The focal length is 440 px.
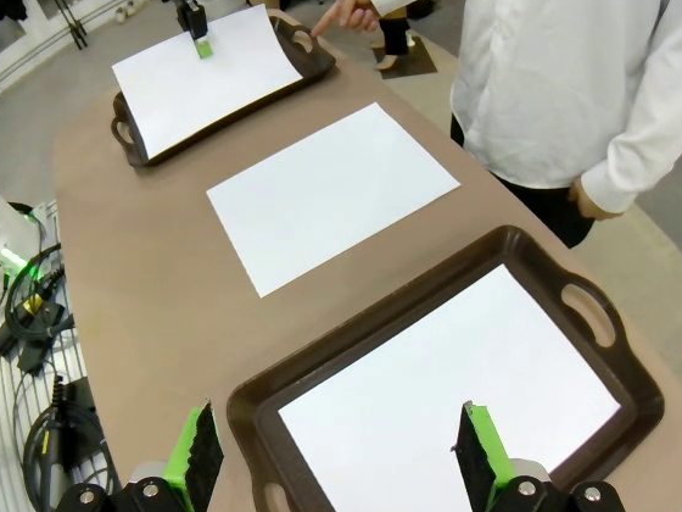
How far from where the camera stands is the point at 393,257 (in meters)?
0.518

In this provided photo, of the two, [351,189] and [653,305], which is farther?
[653,305]

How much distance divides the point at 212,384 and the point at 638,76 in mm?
674

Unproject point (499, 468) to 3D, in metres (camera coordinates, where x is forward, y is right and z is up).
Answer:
(0.096, 0.040, -0.052)

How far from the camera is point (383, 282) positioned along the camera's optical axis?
503mm

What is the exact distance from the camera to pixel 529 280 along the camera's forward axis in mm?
467

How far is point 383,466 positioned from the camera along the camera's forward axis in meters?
0.389

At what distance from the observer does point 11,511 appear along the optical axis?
53.2 cm

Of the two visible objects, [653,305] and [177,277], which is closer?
[177,277]

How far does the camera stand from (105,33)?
10.473ft

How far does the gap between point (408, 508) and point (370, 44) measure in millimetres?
2361

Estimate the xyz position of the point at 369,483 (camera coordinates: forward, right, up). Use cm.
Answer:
(38.2, 2.8, -21.7)

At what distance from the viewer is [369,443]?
1.326 ft

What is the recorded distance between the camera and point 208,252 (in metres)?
0.565

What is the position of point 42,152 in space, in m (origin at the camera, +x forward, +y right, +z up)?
(2.353, -1.944, 0.700)

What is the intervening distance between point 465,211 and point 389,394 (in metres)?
0.249

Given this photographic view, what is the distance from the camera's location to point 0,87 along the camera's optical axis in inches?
121.88

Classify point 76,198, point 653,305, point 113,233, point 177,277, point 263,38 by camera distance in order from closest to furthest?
1. point 177,277
2. point 113,233
3. point 76,198
4. point 263,38
5. point 653,305

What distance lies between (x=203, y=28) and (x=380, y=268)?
20.07 inches

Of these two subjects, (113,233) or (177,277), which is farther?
(113,233)

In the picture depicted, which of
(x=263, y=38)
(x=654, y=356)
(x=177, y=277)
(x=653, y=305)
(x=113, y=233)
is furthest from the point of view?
(x=653, y=305)

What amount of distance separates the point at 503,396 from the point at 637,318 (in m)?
1.192

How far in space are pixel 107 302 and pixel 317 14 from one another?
255.7 cm
